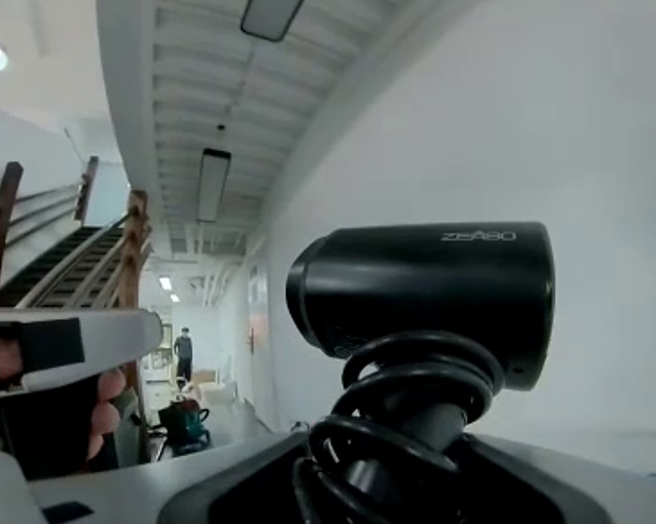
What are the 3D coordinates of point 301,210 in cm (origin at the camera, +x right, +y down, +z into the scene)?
(-20.2, -37.9, 203.2)

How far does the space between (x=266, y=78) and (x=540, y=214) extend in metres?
1.823

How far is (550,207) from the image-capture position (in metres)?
0.495

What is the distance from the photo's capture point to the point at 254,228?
3679mm

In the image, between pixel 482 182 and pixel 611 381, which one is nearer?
pixel 611 381

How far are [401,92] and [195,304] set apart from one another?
5601 millimetres

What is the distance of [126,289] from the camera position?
2.265m

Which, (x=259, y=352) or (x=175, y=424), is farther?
(x=259, y=352)

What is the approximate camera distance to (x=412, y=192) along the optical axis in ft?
3.098

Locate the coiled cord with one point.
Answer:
[372, 521]

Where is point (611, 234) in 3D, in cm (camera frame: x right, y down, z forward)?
(55.5, -8.0, 36.6)

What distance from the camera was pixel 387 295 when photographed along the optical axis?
0.105 m

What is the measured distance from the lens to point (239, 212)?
3.443m

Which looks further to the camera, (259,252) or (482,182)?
(259,252)

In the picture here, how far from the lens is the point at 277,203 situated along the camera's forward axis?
8.824ft

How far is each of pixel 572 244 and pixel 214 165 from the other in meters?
2.245

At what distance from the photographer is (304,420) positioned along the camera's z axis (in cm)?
181.3

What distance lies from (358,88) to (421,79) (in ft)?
1.820
